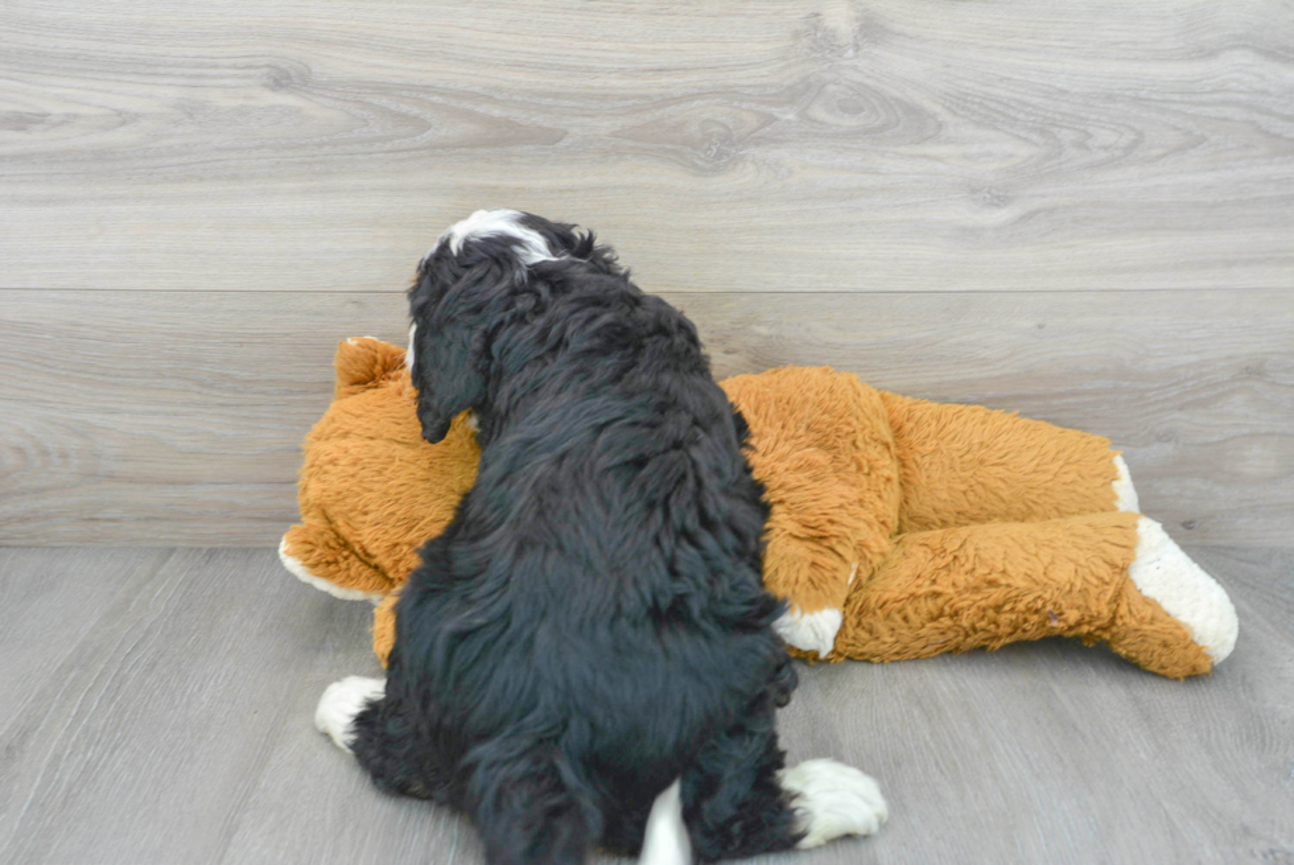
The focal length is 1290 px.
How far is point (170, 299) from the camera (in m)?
0.848
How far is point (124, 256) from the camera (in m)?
0.838
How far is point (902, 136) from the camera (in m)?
0.818
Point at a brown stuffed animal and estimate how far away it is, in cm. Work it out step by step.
Pixel: (833, 522)
Opposite edges: (305, 462), (1229, 601)
Size in the image = √((1229 - 305)² + (601 - 462)²) = 934 px
Physical size ≈ 55.0 cm
Distance = focal length · physical size / size in the image = 1290 · 55.0 / 934 = 76.0 cm
